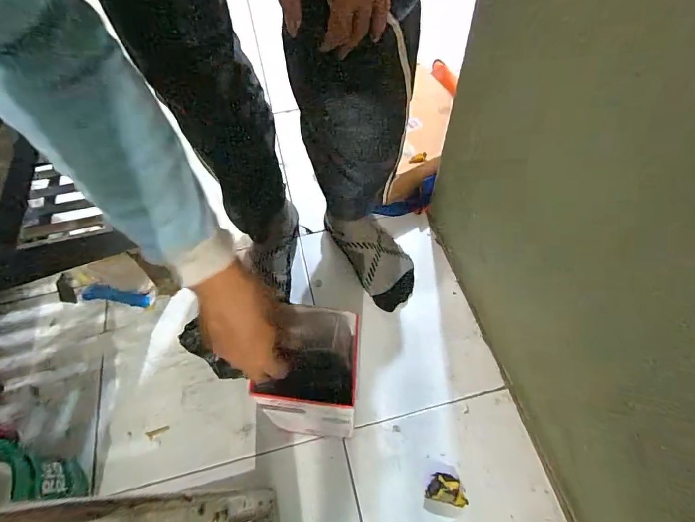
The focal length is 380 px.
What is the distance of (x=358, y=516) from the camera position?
55.1cm

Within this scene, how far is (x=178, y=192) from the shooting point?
329 millimetres

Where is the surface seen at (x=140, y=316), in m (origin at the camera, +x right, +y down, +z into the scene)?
(-0.399, 0.108, 0.738)

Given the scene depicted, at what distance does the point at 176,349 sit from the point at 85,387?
0.159 m

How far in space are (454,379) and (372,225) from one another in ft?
1.047

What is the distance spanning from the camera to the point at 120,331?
723 millimetres

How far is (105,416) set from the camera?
0.642m

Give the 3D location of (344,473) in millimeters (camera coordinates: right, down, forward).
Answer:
(-5, 328, 583)

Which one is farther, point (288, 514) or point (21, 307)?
point (21, 307)

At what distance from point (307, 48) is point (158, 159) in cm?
28.7

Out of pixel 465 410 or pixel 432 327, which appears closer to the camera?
pixel 465 410

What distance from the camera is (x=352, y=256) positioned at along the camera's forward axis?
0.733m

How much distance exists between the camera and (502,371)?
0.650m

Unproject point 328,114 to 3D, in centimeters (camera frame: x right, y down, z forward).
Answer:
(-2.7, -21.3, 56.0)

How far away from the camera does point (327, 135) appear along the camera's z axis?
586 mm

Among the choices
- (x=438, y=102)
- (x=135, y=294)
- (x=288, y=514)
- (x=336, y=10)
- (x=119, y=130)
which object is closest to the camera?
(x=119, y=130)

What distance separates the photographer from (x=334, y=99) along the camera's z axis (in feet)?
1.789

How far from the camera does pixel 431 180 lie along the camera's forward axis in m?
0.778

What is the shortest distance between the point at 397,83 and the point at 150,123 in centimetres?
34.6

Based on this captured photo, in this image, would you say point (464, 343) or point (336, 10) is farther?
point (464, 343)

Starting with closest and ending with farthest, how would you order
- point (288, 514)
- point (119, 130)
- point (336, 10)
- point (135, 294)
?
point (119, 130)
point (336, 10)
point (288, 514)
point (135, 294)

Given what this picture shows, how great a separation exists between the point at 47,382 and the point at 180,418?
0.253 m

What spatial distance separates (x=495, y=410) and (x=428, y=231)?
35.9cm
